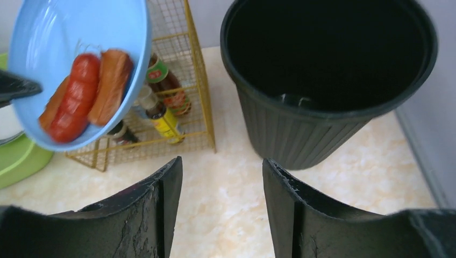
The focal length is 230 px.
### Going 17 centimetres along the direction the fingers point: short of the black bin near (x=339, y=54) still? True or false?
true

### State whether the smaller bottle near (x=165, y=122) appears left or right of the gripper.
left

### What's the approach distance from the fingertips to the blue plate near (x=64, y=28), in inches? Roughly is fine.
7 inches

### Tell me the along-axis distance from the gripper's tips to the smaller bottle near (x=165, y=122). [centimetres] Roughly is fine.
19 centimetres

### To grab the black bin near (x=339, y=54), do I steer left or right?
right

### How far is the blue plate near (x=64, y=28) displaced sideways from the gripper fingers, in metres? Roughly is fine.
left: 0.18 metres

